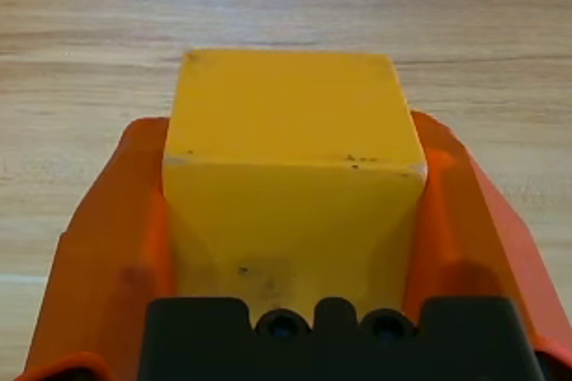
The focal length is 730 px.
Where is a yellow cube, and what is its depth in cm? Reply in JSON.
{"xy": [296, 162], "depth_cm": 11.3}
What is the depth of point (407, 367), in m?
0.074
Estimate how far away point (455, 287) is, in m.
0.100
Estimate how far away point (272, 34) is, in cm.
23.9
